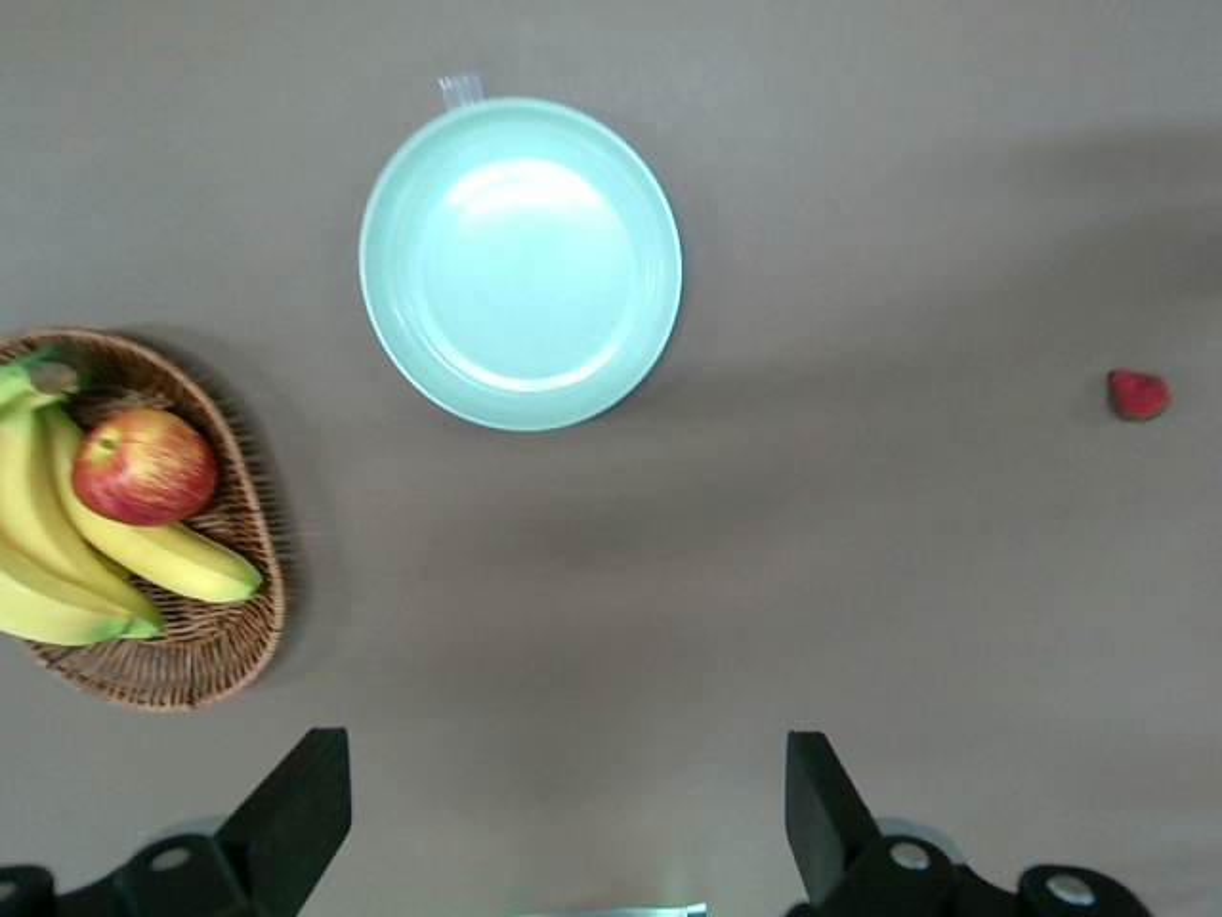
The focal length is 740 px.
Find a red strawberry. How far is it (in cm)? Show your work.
Position in the image: (1138, 396)
Edge pixels: (1110, 395), (1169, 395)
Span in the image = 1169 - 1110 = 59 px
Actual span ≈ 3.7 cm
Distance from the camera = focal length * actual span / span in the image = 740 * 3.7 / 59 = 46.4 cm
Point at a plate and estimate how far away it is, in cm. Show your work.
Position in the image: (524, 262)
Edge pixels: (520, 100), (520, 428)
Span in the image = 428 - 100 = 328 px
Actual span ≈ 19.7 cm
Distance from the camera = focal length * actual span / span in the image = 740 * 19.7 / 328 = 44.4 cm
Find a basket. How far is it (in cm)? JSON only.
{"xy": [214, 648], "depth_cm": 54.0}
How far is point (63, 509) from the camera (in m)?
0.469
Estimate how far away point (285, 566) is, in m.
0.535
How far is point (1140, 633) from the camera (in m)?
0.545
